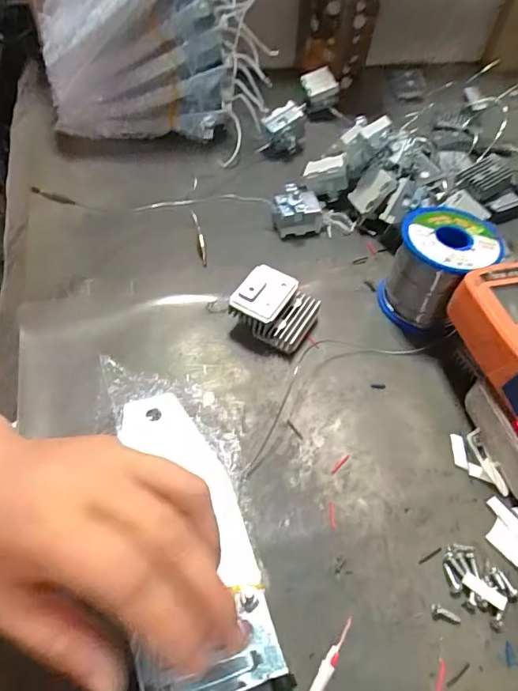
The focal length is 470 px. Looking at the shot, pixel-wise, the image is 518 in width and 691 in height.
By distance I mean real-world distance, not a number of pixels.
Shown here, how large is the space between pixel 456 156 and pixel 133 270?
13.43 inches

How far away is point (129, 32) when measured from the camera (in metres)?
0.379

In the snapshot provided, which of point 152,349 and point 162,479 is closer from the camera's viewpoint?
point 162,479

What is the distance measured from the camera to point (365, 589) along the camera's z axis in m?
0.237

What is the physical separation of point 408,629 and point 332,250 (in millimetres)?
269

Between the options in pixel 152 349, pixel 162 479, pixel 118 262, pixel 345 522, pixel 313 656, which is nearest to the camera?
pixel 162 479

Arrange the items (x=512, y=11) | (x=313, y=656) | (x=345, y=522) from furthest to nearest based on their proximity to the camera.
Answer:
(x=512, y=11) → (x=345, y=522) → (x=313, y=656)

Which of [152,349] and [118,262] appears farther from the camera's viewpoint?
[118,262]

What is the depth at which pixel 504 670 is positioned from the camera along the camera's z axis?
0.220 meters

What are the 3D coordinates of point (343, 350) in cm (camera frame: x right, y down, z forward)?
(5.8, 0.4, 32.6)

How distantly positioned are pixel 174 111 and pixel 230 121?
59mm

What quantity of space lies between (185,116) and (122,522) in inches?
15.35

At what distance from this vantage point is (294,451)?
0.280m

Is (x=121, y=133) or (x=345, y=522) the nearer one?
(x=345, y=522)

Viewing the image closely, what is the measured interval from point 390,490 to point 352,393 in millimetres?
65

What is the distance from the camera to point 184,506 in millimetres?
176

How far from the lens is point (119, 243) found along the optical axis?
364 millimetres

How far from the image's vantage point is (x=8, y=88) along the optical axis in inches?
23.65

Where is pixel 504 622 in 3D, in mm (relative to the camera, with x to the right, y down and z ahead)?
(121, 136, 231)

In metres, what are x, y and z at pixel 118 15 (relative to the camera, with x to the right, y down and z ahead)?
(-0.111, -0.261, 0.372)

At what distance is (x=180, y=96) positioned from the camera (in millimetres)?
438

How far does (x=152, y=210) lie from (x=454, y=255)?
0.228m

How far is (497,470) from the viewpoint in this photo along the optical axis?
0.901 ft
